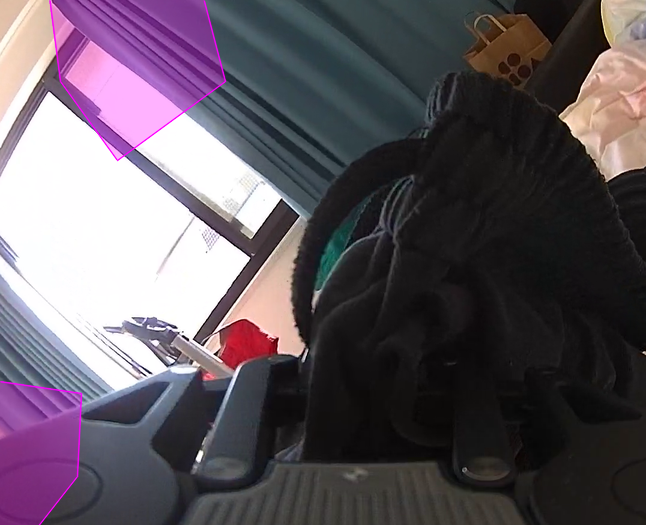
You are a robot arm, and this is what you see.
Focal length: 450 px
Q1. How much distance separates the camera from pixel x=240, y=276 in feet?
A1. 6.4 ft

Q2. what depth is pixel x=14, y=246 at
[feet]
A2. 6.6 ft

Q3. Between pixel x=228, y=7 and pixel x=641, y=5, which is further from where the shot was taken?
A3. pixel x=228, y=7

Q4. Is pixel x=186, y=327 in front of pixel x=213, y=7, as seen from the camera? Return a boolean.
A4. false

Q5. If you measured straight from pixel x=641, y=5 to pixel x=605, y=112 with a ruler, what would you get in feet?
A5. 0.9 ft

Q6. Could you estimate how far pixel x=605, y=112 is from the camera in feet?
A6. 1.8 ft

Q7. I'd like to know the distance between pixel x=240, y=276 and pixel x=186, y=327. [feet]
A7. 1.4 ft

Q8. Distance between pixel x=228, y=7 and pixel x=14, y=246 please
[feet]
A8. 5.4 ft

